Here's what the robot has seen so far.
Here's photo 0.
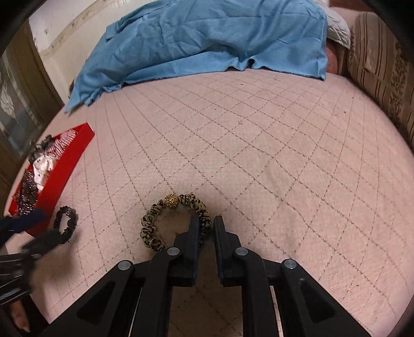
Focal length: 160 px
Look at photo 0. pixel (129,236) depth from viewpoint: 13 centimeters
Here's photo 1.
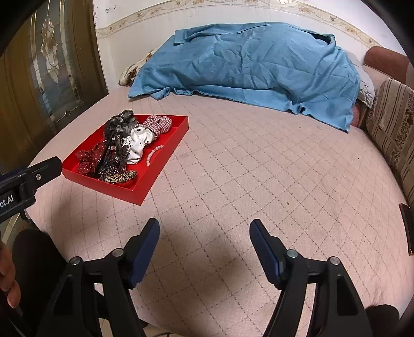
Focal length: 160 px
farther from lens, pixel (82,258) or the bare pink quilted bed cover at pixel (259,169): the bare pink quilted bed cover at pixel (259,169)
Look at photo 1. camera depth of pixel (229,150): 32 centimeters
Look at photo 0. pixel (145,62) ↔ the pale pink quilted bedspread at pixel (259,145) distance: 47 centimeters
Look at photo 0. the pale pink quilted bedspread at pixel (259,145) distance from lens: 17 centimeters
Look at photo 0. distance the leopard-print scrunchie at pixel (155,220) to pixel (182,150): 9 centimeters
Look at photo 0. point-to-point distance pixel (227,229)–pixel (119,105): 38 centimeters
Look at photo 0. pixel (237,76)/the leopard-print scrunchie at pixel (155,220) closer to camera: the leopard-print scrunchie at pixel (155,220)
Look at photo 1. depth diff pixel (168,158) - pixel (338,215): 10 centimeters
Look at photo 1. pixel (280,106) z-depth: 48 centimeters
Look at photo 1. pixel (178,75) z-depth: 55 centimeters
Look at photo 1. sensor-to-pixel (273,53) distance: 39 centimeters
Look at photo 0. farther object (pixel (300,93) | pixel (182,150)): pixel (300,93)
